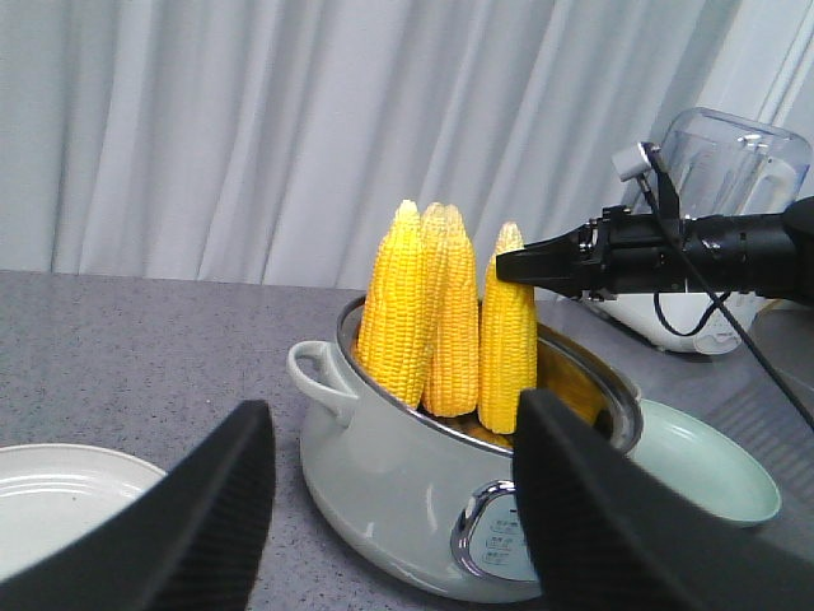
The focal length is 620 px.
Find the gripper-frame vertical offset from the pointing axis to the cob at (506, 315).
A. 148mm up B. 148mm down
B. 148mm down
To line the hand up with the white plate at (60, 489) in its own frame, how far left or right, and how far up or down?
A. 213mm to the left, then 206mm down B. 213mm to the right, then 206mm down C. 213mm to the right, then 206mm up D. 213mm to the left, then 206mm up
A. 213mm to the left, then 206mm down
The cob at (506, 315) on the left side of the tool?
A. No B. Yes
A. No
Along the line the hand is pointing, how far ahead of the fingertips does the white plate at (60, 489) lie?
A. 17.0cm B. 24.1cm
B. 24.1cm
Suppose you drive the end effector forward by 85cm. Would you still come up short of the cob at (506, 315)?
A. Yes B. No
B. No
